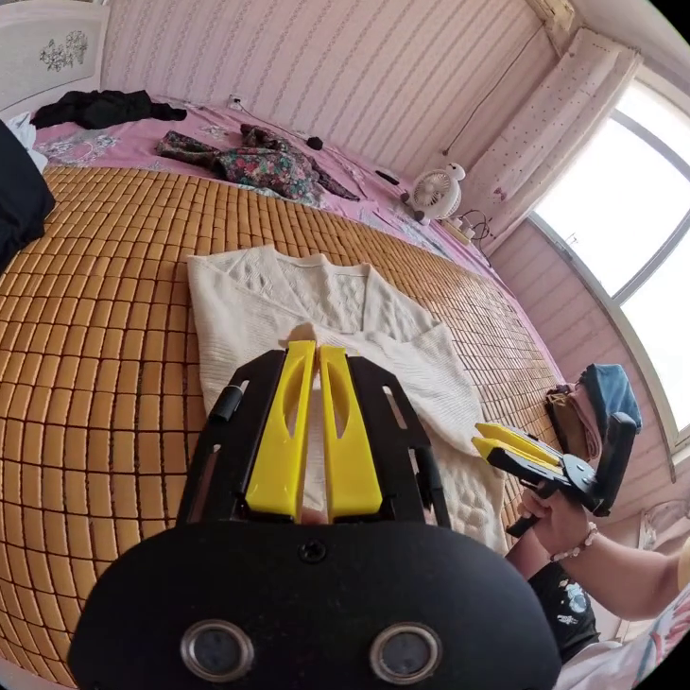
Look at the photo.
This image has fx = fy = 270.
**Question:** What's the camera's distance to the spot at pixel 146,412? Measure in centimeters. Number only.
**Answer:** 20.6

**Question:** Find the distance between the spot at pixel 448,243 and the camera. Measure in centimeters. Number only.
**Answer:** 114.8

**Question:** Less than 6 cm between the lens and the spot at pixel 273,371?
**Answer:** No.

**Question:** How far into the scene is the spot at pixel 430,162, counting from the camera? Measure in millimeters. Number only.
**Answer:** 1718

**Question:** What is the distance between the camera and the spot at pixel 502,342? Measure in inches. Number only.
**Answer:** 30.6

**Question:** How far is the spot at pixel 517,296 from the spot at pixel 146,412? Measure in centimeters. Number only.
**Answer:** 206.8

